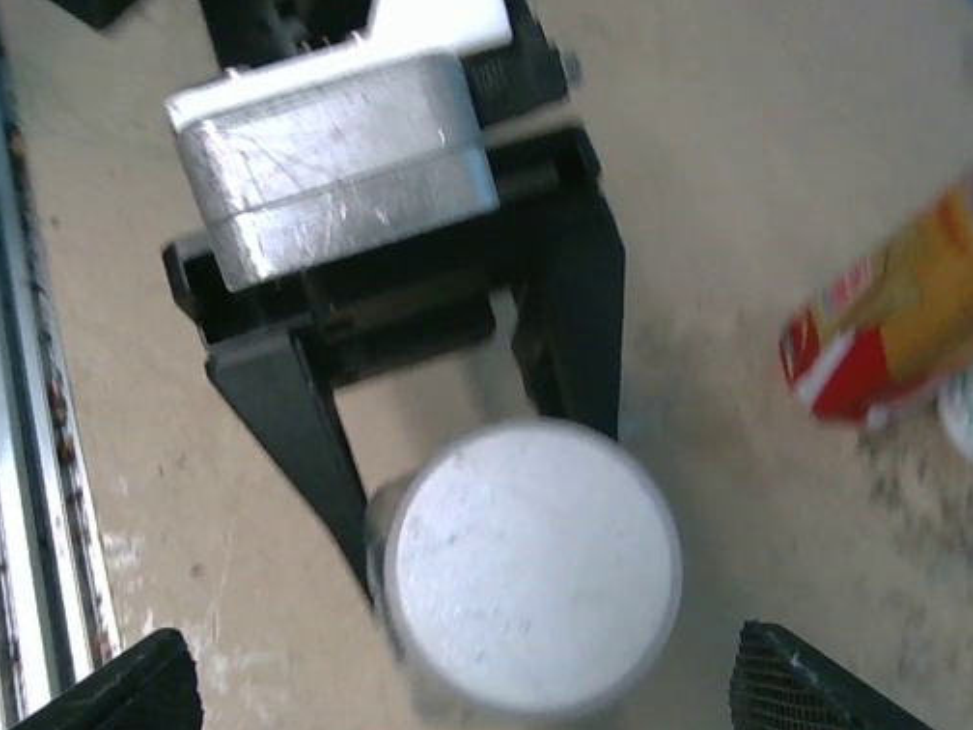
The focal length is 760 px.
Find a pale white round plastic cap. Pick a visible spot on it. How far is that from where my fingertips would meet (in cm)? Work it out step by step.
Where the fingertips would meet: at (465, 664), depth ≈ 9.6 cm
Pale white round plastic cap: at (533, 551), depth ≈ 9.7 cm
Forward = object depth - fingertip depth = 9.7 - 9.6 = 0.1 cm
Right of the fingertips ≈ 0.9 cm
Down from the fingertips ≈ -1.4 cm
Total distance = √(forward² + right² + down²) = √(0.1² + 0.9² + (-1.4)²) = 1.7 cm
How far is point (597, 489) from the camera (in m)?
0.099
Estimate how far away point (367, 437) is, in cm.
36.7
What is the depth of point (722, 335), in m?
0.425
